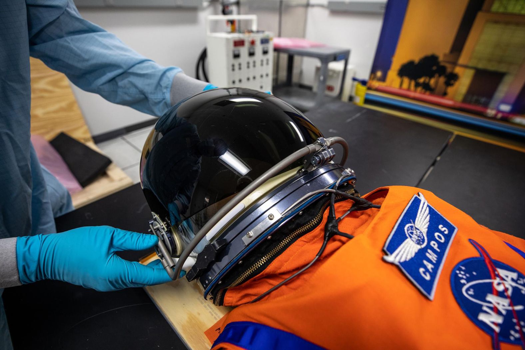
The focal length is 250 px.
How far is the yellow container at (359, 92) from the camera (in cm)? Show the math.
Edges: (361, 83), (358, 105)
Real span ≈ 21.7 cm
Apparent span = √((361 - 358)² + (105 - 83)²) = 22 px
Distance = focal length × real span / apparent span = 250 × 21.7 / 22 = 246.6 cm
